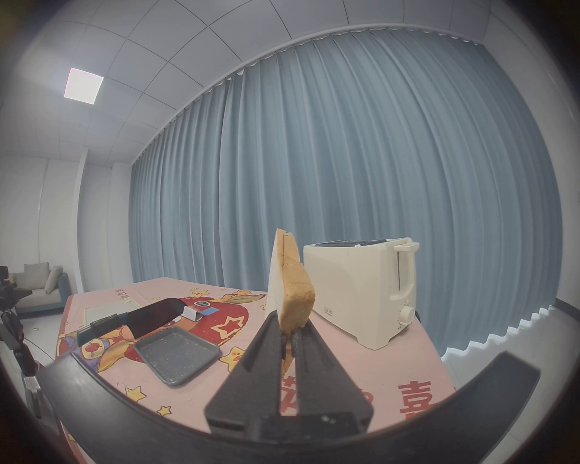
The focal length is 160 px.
Does the camera see the toaster at (361, 291) at a greater distance than the spot at (330, 234)?
No
Tell me the distance from the viewpoint to the spot at (231, 146). [cm]
120.2 centimeters
How far is the spot at (427, 198) from me, looking through this camera? [cm]
69.9 centimeters
For my depth test, please say which of the spot at (363, 209) and the spot at (354, 357) is the farther object.
The spot at (363, 209)
Looking at this photo, is the spot at (165, 197) farther from the camera than the spot at (238, 260)?
Yes
